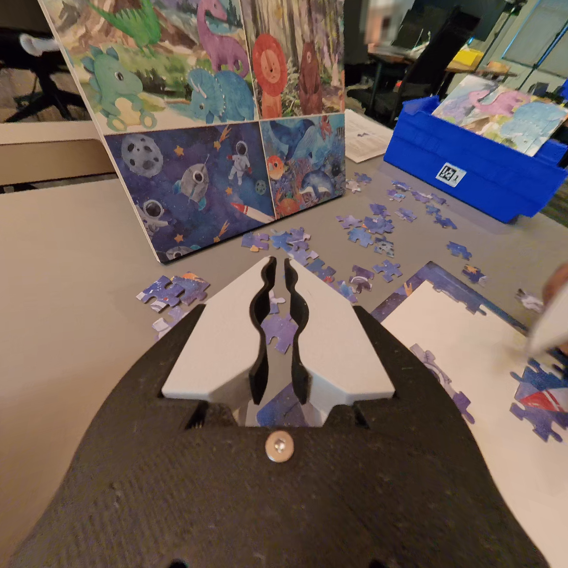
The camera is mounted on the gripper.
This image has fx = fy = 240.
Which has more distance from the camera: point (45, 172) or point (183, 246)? Point (45, 172) is farther.
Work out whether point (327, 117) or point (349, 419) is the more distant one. Point (327, 117) is further.
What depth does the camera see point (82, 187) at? The depth is 28.7 cm.
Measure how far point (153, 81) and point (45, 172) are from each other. Roughly 21.4 cm in a straight line.
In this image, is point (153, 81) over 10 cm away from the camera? yes
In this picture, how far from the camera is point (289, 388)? Depth: 18.9 cm.
